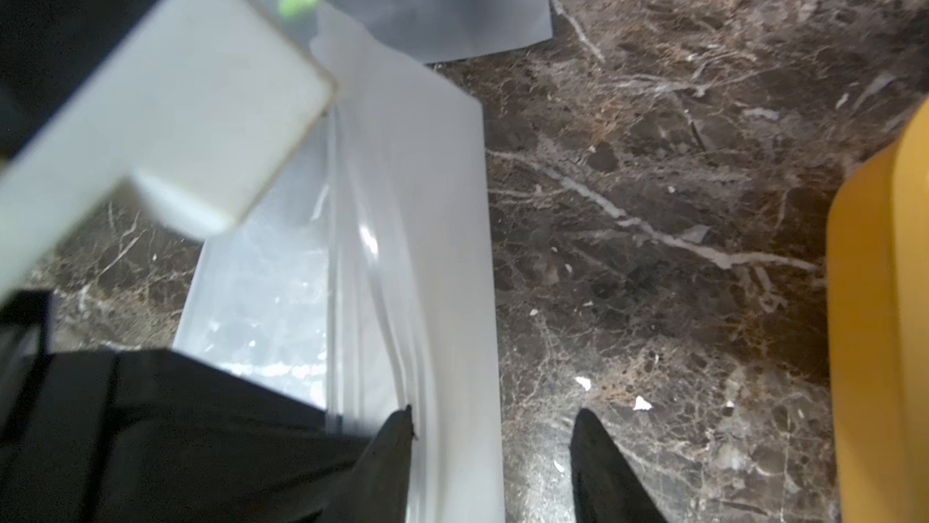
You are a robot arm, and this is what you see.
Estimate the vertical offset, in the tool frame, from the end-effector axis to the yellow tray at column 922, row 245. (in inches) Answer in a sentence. In the wrist view, the vertical jog that puts the tool tip in line with the yellow tray is 1.3 in up.
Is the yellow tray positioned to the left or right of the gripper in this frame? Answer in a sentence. The yellow tray is positioned to the gripper's right.
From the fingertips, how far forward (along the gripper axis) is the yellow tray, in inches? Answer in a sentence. Along the gripper's pointing direction, the yellow tray lies ahead of the fingertips by 1.2 in.
